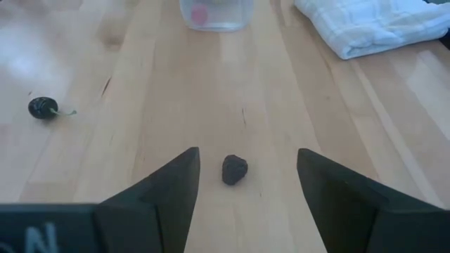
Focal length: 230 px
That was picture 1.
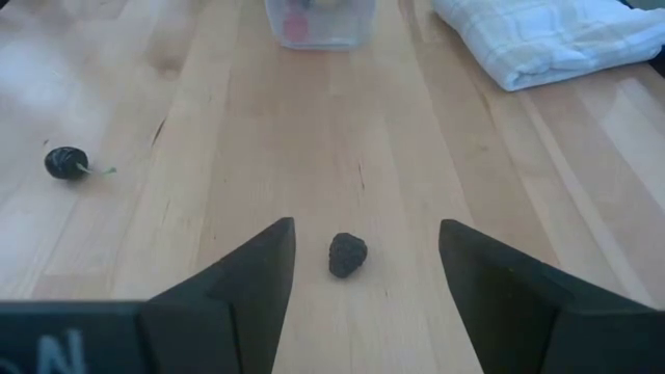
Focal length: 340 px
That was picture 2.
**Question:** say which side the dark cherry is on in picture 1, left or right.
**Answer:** Left.

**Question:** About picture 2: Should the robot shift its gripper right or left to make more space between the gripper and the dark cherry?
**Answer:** Right.

